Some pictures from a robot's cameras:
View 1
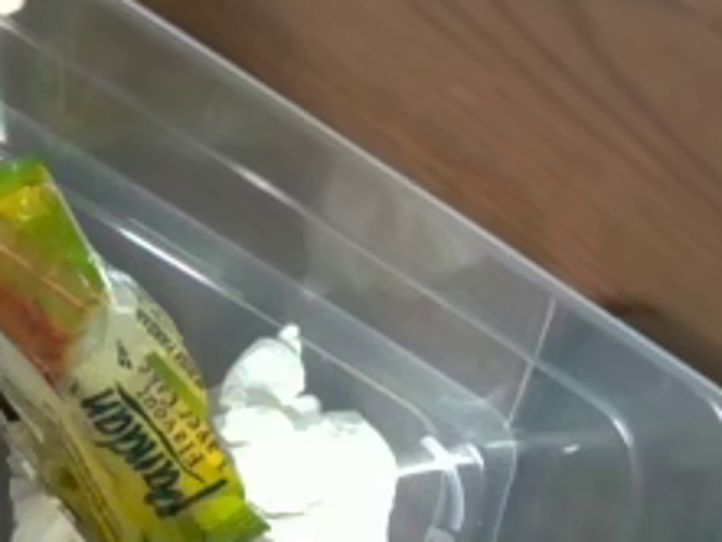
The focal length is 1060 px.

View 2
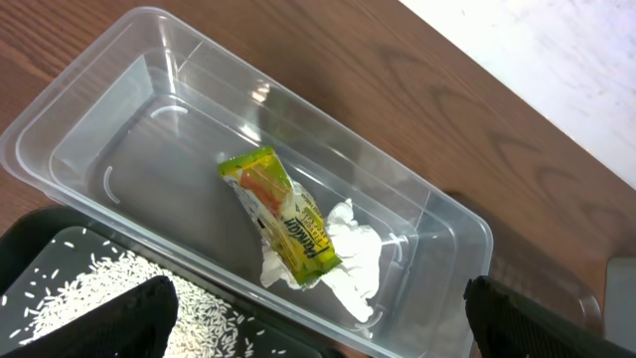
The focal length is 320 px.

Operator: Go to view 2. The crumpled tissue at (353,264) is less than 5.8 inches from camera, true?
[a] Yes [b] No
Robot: [b] No
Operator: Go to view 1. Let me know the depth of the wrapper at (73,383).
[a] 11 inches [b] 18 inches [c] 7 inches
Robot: [a] 11 inches
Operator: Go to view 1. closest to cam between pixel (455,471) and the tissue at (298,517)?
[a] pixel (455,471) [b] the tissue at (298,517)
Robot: [b] the tissue at (298,517)
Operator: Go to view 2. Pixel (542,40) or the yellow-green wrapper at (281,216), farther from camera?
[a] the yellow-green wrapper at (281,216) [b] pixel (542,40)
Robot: [b] pixel (542,40)
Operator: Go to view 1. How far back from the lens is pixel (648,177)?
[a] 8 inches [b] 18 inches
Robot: [b] 18 inches
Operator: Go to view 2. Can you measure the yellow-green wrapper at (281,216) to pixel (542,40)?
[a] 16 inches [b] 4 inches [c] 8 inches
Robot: [a] 16 inches
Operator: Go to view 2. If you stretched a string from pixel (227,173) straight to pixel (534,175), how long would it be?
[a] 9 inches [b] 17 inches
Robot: [b] 17 inches
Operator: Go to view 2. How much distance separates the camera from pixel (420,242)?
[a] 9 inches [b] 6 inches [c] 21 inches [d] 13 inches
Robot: [d] 13 inches
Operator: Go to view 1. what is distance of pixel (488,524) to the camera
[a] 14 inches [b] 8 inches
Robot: [a] 14 inches
